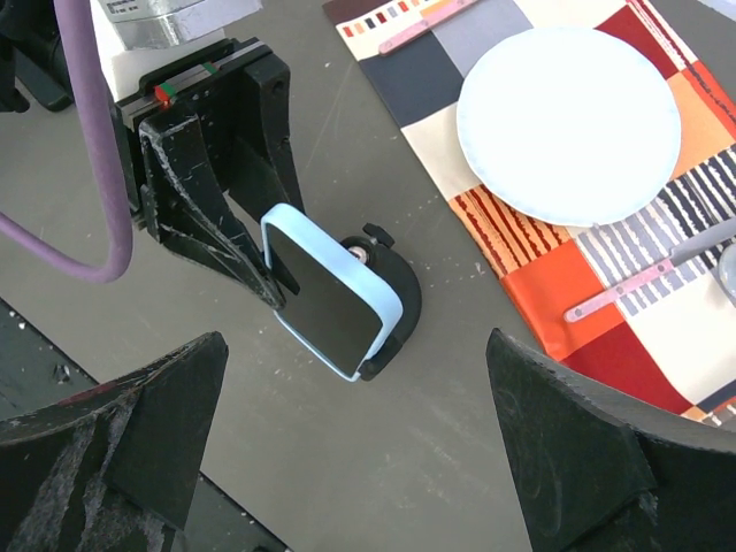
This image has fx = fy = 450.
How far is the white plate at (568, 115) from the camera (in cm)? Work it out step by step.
True span ≈ 20.8 cm
Edges: (458, 127), (680, 127)
Span in the image = 680 − 458 = 222 px
Distance = focal length × true span / span in the image = 450 × 20.8 / 222 = 42.2 cm
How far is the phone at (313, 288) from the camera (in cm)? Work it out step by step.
True span ≈ 7.4 cm
Edges: (264, 248), (382, 345)
Span in the image = √((382 − 264)² + (345 − 248)²) = 153 px
Distance = focal length × true span / span in the image = 450 × 7.4 / 153 = 21.8 cm
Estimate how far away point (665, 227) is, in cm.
43.7
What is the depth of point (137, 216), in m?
0.244
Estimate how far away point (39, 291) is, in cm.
45.1
